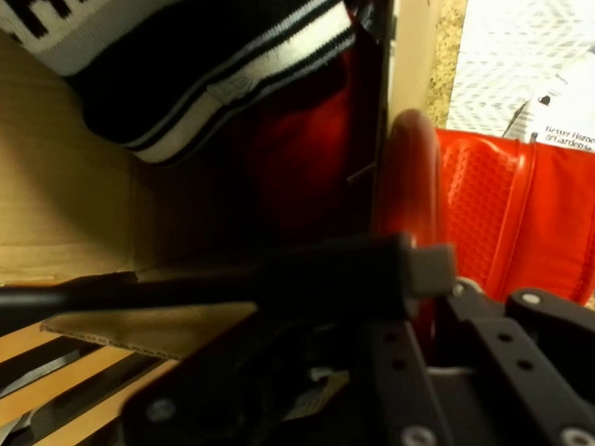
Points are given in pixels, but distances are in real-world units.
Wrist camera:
Any idea how far the spot at (69, 158) is from the spot at (478, 155)? Tell me briefly.
Straight line: 25.3 centimetres.
how far away is the spot at (414, 264) from the camera in this shot
Tell me briefly.
The depth is 10.9 centimetres.
What depth would a depth sensor at the camera report for the spot at (547, 247)? Tell me briefly.
I'd say 30.3 centimetres.
